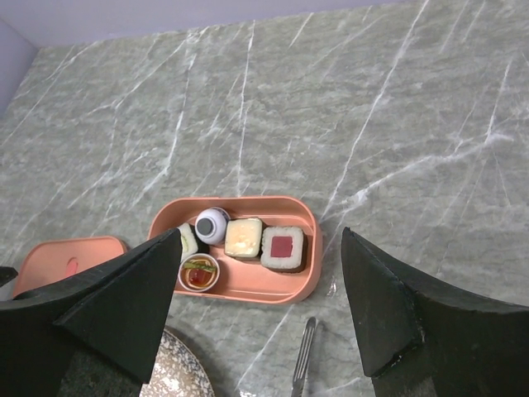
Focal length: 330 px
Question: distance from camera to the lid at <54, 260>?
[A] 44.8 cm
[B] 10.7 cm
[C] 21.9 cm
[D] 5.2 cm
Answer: [A] 44.8 cm

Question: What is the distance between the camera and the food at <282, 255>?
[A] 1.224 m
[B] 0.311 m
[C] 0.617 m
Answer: [B] 0.311 m

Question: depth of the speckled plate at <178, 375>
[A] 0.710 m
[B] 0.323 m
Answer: [B] 0.323 m

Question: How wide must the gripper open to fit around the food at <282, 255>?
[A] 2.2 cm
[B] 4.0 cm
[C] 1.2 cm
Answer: [B] 4.0 cm

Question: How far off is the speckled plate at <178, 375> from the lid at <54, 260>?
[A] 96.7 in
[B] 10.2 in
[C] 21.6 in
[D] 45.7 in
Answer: [B] 10.2 in

